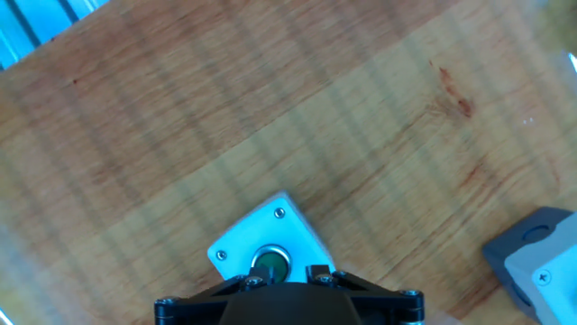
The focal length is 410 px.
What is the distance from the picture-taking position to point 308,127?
1.211 ft

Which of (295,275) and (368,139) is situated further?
(368,139)

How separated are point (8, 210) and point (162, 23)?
0.219 m

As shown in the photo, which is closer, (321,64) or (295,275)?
(295,275)

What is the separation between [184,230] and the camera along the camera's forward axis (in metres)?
0.373

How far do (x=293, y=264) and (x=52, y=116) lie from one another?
0.833ft

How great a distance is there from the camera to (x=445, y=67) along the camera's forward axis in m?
0.367

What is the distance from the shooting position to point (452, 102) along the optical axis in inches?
14.53

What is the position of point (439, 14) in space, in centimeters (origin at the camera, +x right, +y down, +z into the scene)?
(13.2, -13.7, 36.5)

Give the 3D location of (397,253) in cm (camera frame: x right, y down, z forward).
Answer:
(9.7, 7.8, 37.5)

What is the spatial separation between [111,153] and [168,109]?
0.065 meters

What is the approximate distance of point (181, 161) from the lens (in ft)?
1.212

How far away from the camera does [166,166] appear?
0.370 m

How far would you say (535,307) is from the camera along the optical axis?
0.319 m

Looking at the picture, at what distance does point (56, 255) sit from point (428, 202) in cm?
34.3

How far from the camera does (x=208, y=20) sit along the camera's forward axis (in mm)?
364

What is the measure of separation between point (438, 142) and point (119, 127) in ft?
0.947

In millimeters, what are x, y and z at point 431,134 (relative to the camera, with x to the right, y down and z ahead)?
(126, -30, 370)

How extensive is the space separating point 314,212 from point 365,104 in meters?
0.109

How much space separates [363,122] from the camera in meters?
0.369

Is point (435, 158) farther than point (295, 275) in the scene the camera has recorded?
Yes
